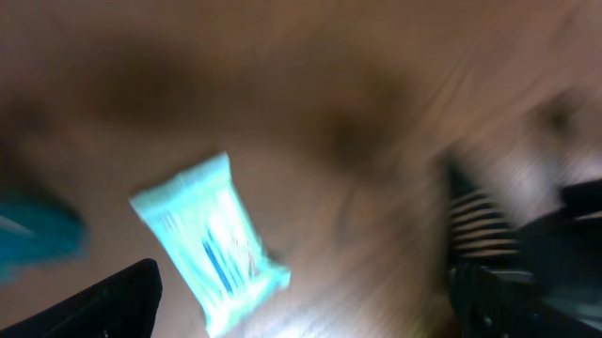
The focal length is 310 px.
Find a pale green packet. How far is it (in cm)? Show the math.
Position in the image: (191, 210)
Endpoints: (176, 175), (249, 311)
Span in pixels = sqrt((249 - 176)^2 + (311 - 175)^2) = 154 px
Physical span: about 14.3 cm
Distance = focal length * physical span / span in pixels = 310 * 14.3 / 154 = 28.8 cm
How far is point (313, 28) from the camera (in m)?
0.339
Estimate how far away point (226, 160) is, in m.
0.294
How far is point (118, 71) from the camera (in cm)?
27.7
